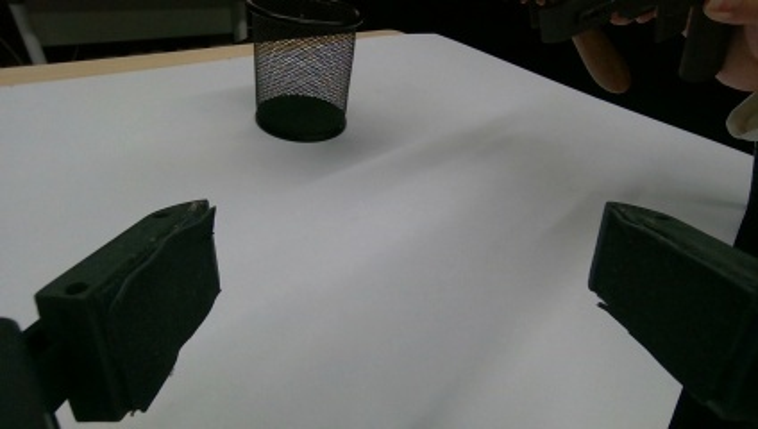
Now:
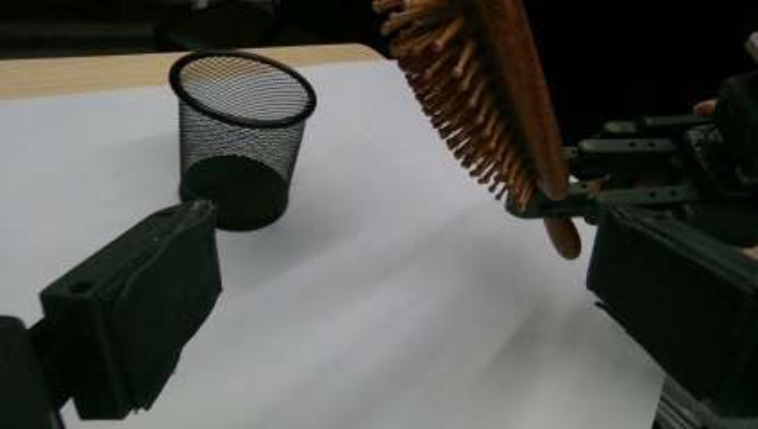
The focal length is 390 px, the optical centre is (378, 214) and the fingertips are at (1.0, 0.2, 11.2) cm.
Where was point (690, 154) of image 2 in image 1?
out of view
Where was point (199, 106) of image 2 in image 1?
[269, 14]
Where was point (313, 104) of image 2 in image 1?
[362, 16]
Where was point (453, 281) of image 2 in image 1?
[496, 170]
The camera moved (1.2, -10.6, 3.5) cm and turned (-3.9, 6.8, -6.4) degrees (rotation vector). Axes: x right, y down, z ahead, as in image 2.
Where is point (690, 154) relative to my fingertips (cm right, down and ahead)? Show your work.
Match in image 1: out of view, so can't triangulate
Depth ~ 20.6 cm
Right of the camera ~ 16.7 cm
Down from the camera ~ -3.2 cm
Offset = (right, down, depth) - fingertips = (16.7, -3.2, 20.6) - (1.0, 0.2, 11.2) = (15.7, -3.4, 9.4) cm
Between the fingers? no
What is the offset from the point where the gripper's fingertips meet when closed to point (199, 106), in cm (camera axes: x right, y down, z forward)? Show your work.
Match in image 1: (269, 14)
Lens distortion: small
Corrected for the turn = (269, 14) rotated by (3.9, -6.8, 6.4) degrees = (238, -44)
Shift in y = -44 - 106 = -150 px
Pixels from centre = -44 - 214 = -258 px
Depth = (focal length * move down - pixels from centre * move ahead) / shift = (390 * (-10.6) - (-258) * 3.5) / (-150) = (-4134 - (-903)) / (-150) = -3231 / (-150) = 21.5 cm
Right of the camera = (x - centre x) * depth / focal length = (199 - 378) * 21.5 / 390 = -9.9 cm
Down from the camera = (y - centre y) * depth / focal length = (106 - 214) * 21.5 / 390 = -6.0 cm
Offset = (right, down, depth) - fingertips = (-9.9, -6.0, 21.5) - (1.0, 0.2, 11.2) = (-10.9, -6.2, 10.3) cm
Between the fingers? no
